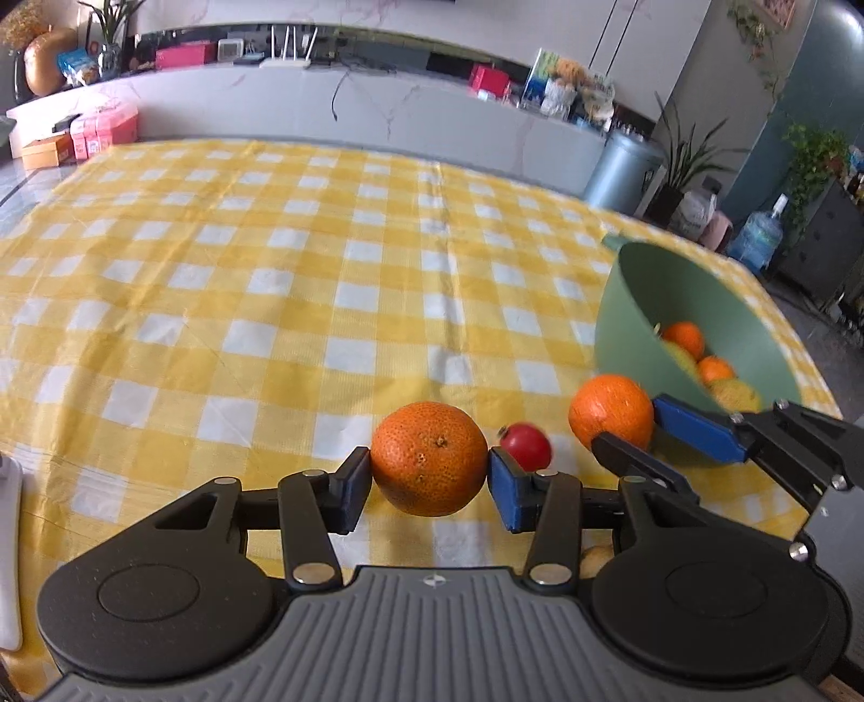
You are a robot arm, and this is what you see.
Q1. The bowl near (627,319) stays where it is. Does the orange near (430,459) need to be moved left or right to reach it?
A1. right

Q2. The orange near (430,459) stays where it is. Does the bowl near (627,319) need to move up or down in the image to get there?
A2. down

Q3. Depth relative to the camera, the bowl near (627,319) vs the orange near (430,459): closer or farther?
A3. farther

